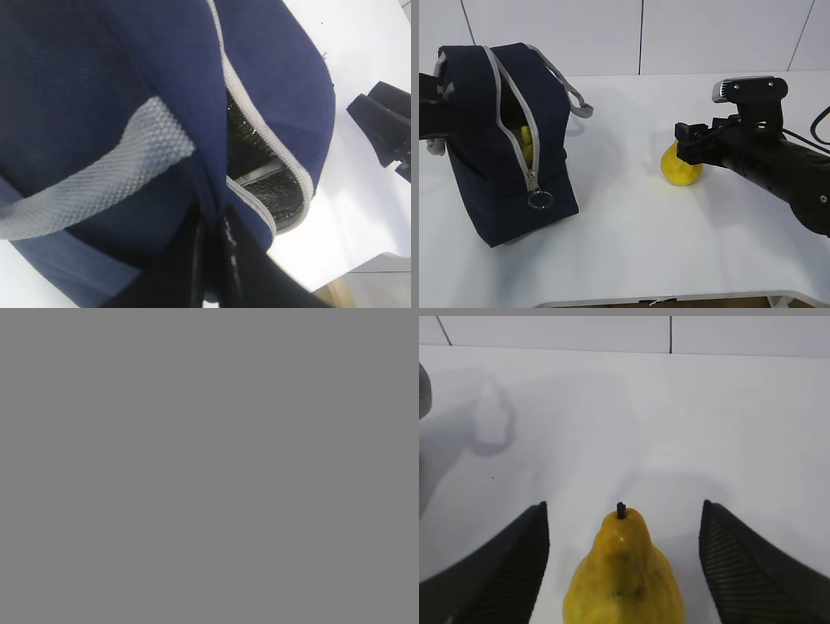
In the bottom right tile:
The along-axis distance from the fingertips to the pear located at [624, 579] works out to 1.2cm.
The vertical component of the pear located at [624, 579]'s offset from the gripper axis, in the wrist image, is 4.0cm down.
